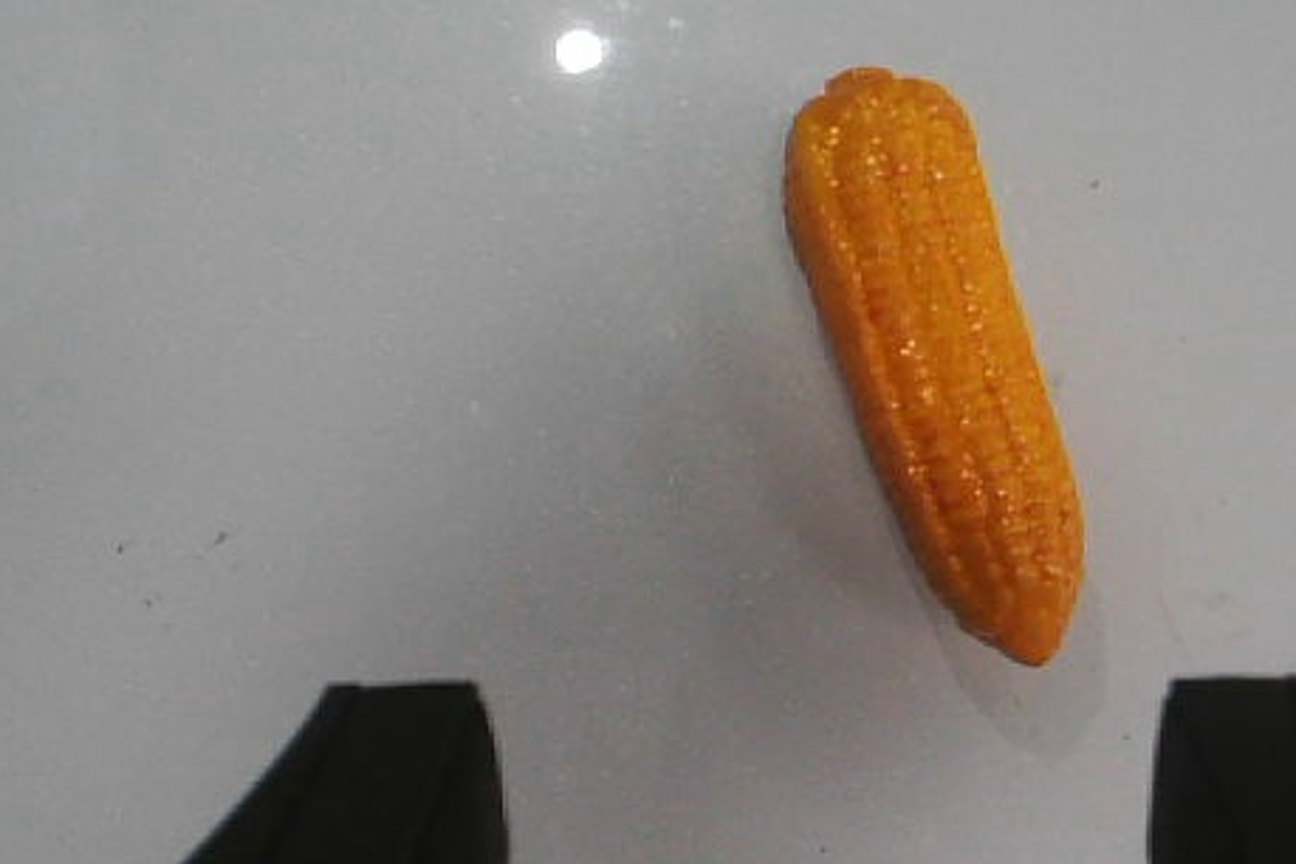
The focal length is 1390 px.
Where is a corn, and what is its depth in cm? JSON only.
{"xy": [933, 357], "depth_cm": 29.3}
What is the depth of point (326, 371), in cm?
33.9
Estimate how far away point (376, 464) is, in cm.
33.2
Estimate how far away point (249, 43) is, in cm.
36.5
